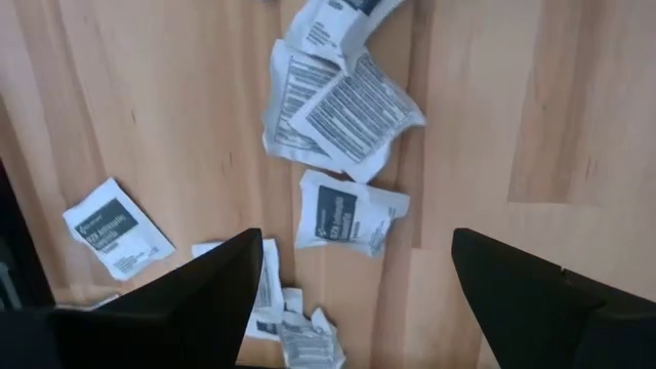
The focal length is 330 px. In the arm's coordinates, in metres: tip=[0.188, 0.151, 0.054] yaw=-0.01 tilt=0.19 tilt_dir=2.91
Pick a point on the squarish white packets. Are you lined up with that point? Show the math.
Squarish white packets: at (346, 213)
Spot straight below the gripper: (374, 186)
Gap right in the picture ≈ -0.015 m
Gap up in the picture ≈ -0.016 m
Picture right, in the arm's axes = (cos(yaw), sin(yaw)) = (cos(-0.01), sin(-0.01)) = (1.000, -0.010)
Picture up, in the arm's axes = (-sin(yaw), cos(yaw)) = (0.010, 1.000)
Move = gap right × picture right + gap up × picture up = -0.015 × (1.000, -0.010) + (-0.016) × (0.010, 1.000) = (-0.015, -0.016) m
New position = tip + move = (0.188, 0.151) + (-0.015, -0.016) = (0.173, 0.135) m
Distance to move = √((-0.015)² + (-0.016)²) = 0.022 m
Lined up (within 0.02 m)? 0.022 ≥ 0.02, so no
